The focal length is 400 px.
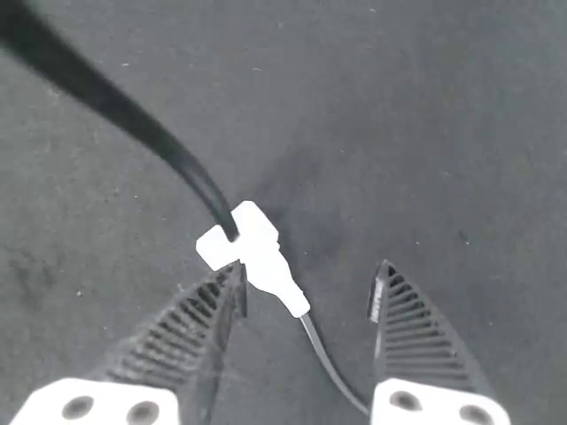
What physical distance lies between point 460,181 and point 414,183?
22 mm

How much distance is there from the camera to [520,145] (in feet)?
0.634

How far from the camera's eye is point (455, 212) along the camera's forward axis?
194mm

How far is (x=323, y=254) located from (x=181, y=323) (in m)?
0.108

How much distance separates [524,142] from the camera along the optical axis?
19.3 centimetres

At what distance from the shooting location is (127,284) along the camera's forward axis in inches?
7.61

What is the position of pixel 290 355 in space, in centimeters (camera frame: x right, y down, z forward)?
(0.6, 7.2, 19.6)

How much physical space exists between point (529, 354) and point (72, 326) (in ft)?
0.732

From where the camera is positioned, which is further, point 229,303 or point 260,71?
point 260,71

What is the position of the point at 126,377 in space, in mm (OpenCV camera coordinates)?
(-31, 35, 82)

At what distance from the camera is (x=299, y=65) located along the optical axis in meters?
0.189

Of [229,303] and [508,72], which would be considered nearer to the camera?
[229,303]

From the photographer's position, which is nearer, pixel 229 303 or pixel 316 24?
pixel 229 303

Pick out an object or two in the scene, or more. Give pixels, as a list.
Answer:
- small white plug-like fitting (249,252)

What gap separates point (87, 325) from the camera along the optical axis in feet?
0.636

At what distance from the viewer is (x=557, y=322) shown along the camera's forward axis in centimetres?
19.8

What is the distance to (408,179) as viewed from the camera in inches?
7.59

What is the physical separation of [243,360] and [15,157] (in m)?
0.145
